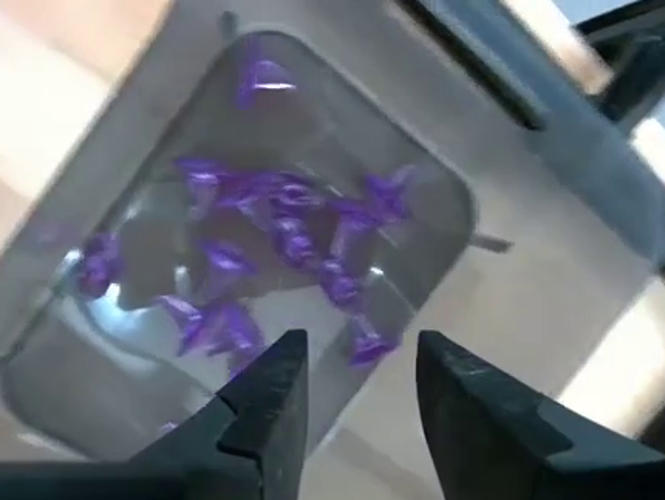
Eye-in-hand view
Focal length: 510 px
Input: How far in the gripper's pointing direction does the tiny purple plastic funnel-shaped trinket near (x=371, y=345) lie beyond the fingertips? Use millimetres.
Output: 82 mm
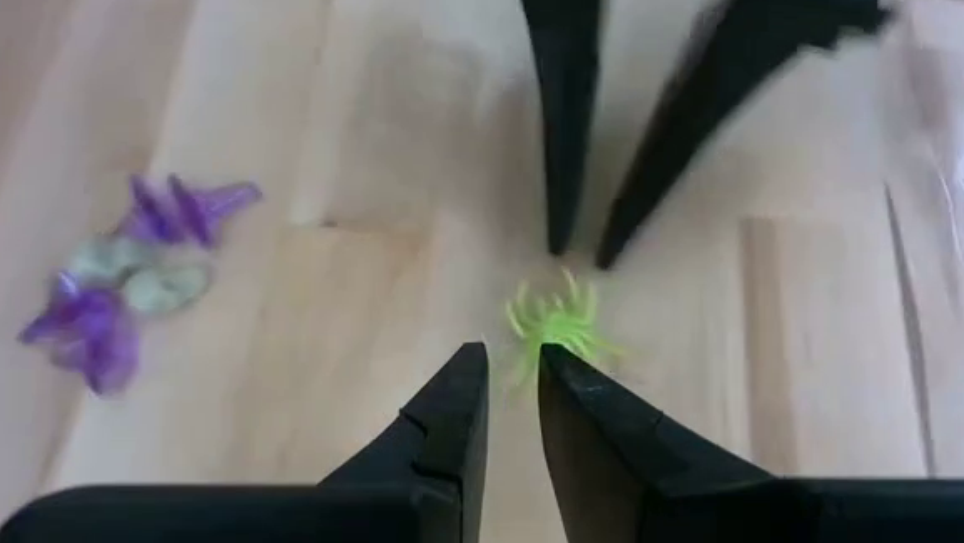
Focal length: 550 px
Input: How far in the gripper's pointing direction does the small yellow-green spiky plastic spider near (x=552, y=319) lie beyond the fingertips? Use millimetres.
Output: 39 mm
